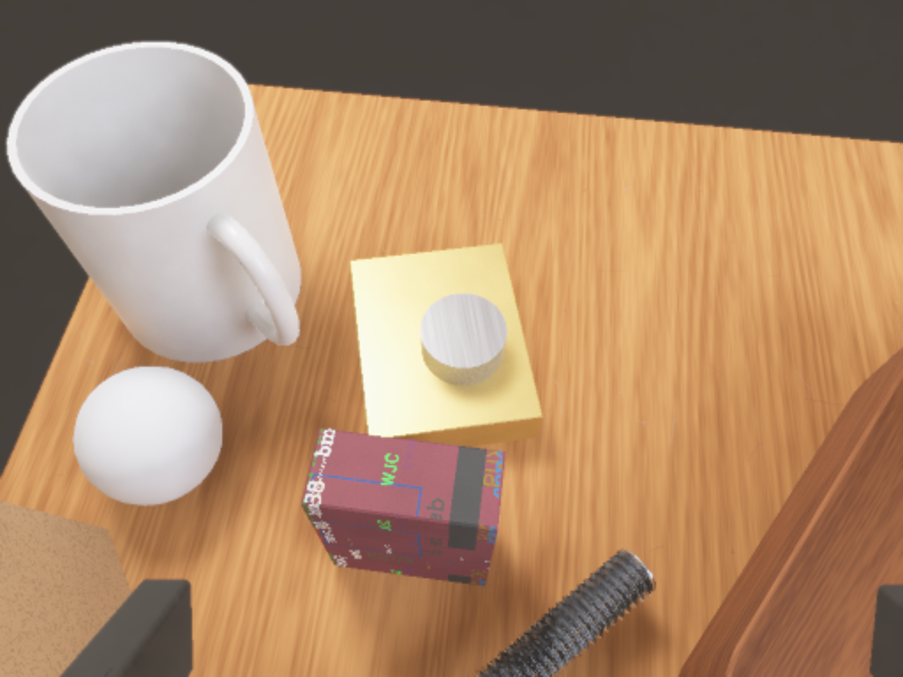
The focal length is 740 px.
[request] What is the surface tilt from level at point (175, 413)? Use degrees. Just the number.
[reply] 38
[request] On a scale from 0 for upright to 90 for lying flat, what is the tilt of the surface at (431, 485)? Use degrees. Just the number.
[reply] 90
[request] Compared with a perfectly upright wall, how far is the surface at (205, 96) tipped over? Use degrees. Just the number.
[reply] 0
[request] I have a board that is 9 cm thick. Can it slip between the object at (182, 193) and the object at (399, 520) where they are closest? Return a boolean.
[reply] false
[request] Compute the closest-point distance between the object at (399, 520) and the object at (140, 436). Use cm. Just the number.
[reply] 5
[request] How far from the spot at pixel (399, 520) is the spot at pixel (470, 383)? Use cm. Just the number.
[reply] 10
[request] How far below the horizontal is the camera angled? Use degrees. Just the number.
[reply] 60
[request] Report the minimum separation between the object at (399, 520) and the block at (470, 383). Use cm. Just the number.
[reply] 2
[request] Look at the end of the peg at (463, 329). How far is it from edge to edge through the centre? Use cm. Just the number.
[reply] 4
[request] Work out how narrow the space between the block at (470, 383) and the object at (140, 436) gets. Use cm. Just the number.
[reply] 6
